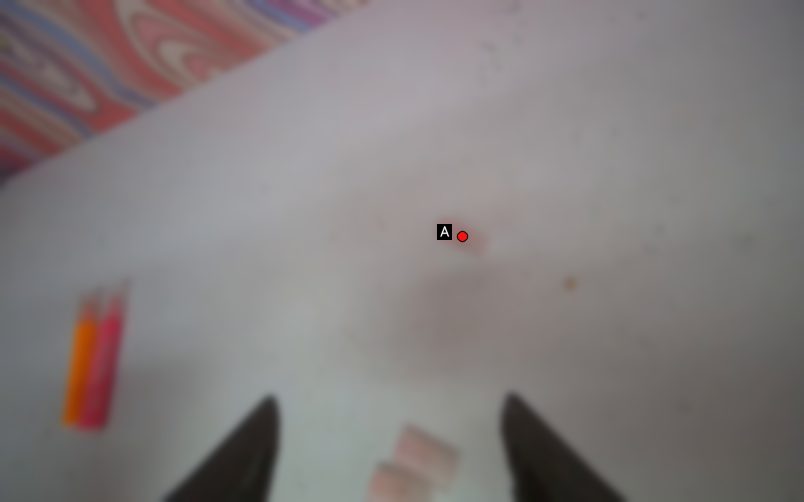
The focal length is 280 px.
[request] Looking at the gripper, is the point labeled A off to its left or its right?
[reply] right
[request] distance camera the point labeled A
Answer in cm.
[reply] around 22.3 centimetres
